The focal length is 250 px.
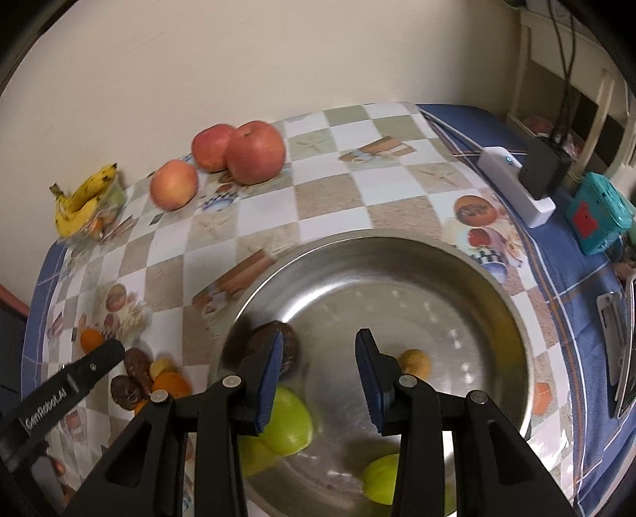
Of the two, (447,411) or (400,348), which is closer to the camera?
(447,411)

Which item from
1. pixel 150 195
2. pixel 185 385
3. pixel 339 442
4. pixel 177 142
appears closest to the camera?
pixel 339 442

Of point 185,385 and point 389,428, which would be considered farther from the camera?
point 185,385

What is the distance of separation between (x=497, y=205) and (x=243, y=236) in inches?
10.75

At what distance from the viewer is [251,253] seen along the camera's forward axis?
0.23 metres

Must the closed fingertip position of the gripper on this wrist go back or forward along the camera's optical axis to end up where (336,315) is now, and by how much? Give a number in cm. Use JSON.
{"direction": "forward", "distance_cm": 6.3}

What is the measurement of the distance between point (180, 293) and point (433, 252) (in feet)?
0.79

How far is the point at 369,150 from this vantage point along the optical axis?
289mm

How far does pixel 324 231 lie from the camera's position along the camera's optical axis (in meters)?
0.22

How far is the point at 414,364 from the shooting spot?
14.4 cm

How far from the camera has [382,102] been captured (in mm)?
333

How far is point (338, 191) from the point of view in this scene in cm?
24.4

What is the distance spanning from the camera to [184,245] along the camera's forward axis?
25.3 centimetres

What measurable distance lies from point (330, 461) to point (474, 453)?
0.13m

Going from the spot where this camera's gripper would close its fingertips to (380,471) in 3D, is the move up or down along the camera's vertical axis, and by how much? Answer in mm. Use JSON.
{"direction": "down", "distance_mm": 84}

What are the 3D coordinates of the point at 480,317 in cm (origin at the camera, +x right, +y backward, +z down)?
(12.8, -15.8, 3.5)

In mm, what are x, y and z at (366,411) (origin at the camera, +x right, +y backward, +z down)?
(36, -154, 100)

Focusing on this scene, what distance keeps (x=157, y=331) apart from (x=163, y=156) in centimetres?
34.8

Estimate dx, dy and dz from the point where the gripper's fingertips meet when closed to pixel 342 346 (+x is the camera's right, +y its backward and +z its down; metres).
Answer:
(0.018, -0.051, 0.019)

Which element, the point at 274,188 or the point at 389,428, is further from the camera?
the point at 274,188

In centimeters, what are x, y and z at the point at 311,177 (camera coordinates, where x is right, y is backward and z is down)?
(-0.6, -27.0, -11.3)

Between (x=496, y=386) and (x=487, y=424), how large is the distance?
0.411 feet

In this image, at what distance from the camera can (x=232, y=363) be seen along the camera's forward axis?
0.16 meters

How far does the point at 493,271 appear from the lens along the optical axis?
0.18 m

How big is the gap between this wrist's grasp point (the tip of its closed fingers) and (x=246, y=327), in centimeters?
7.1

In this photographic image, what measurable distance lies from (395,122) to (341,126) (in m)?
0.08

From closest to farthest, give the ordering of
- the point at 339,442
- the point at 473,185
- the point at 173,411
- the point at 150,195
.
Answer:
the point at 173,411 → the point at 339,442 → the point at 473,185 → the point at 150,195
